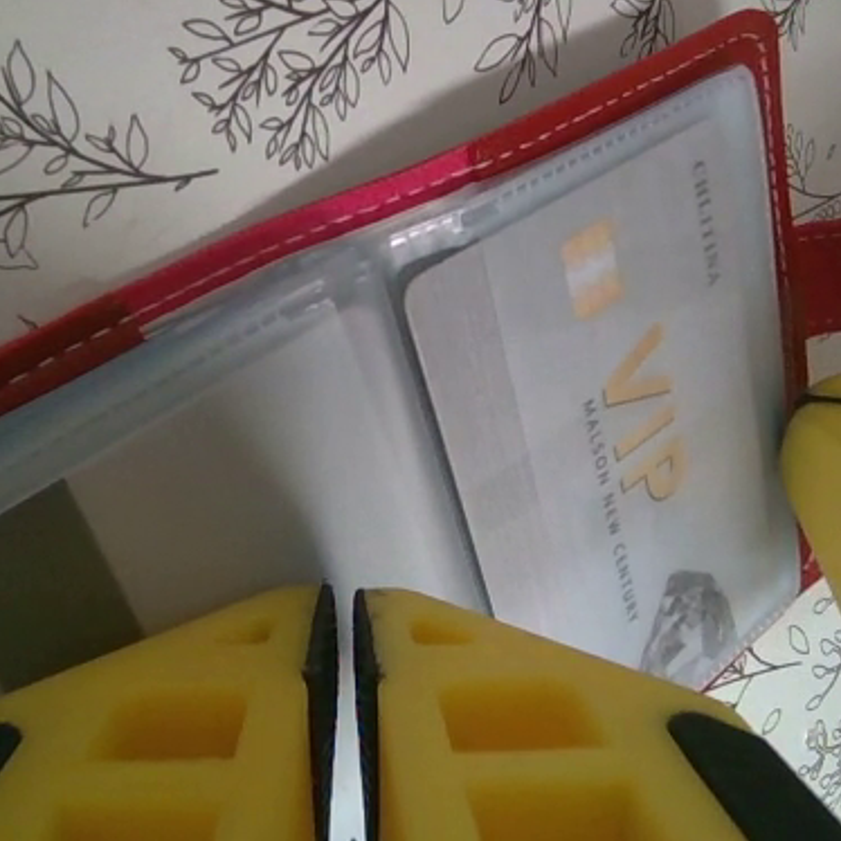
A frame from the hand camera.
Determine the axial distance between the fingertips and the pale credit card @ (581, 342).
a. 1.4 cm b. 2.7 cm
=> b
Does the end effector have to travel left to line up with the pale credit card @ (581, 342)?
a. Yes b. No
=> b
